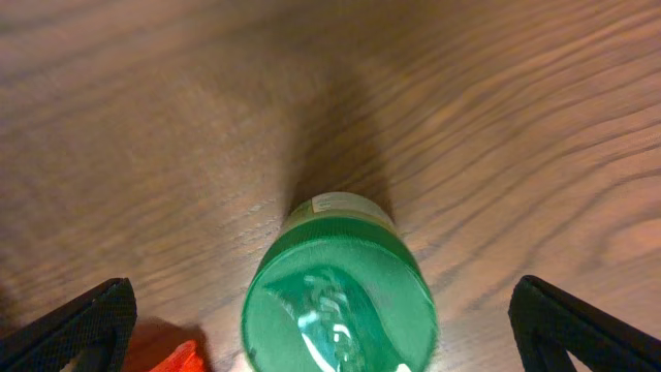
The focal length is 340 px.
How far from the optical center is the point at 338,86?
6.94 inches

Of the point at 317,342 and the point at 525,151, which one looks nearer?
the point at 317,342

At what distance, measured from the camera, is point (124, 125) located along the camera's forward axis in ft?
0.604

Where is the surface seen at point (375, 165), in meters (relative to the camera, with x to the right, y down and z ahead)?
(0.026, -0.010, 0.182)

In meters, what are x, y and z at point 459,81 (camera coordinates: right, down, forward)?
(0.068, -0.054, 0.173)

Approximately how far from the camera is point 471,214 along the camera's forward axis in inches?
7.21

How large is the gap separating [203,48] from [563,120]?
7.59 inches

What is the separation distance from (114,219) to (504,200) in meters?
0.220

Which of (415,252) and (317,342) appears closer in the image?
(317,342)

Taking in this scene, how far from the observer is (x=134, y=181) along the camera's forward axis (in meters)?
0.189

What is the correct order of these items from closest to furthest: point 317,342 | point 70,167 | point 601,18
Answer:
1. point 317,342
2. point 601,18
3. point 70,167

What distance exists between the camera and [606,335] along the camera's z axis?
0.064m

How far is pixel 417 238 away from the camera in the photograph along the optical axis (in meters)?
0.186

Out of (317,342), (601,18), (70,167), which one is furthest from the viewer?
(70,167)

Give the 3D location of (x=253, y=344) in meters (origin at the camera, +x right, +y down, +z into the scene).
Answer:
(-0.025, 0.055, 0.115)

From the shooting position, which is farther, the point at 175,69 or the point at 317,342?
the point at 175,69

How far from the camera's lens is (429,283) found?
0.190 m

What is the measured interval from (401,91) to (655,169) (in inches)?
5.54

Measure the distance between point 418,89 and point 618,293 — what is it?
0.527ft

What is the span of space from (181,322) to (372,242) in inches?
5.94

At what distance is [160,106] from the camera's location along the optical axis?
182 millimetres

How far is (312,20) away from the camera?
17.2cm

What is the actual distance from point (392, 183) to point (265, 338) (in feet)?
0.340
